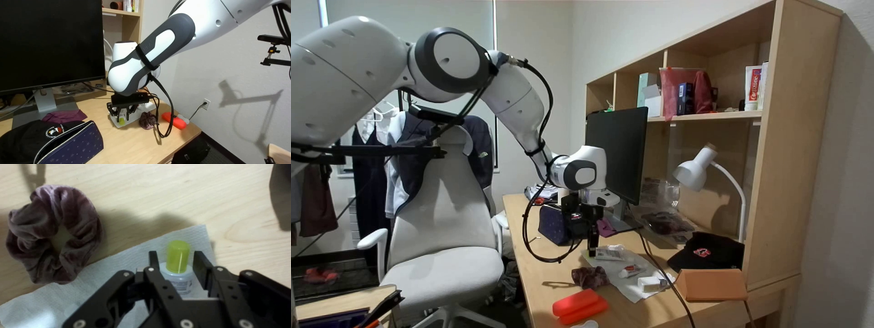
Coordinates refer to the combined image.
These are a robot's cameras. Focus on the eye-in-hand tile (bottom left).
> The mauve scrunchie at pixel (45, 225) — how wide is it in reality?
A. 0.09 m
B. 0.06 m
A
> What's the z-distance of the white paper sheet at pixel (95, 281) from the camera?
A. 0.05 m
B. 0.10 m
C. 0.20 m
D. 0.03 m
C
